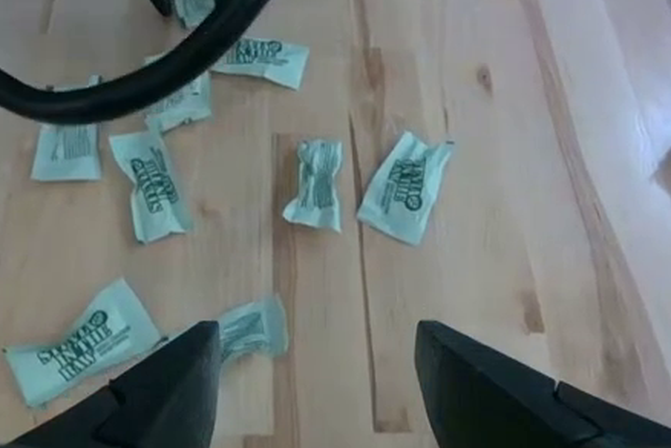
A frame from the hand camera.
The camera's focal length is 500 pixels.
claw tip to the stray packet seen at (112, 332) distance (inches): 5.7
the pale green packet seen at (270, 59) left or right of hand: left
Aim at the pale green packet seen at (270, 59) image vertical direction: up
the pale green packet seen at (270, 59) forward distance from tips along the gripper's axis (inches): 8.2
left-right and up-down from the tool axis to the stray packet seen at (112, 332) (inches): left 3.4 / down 2.1
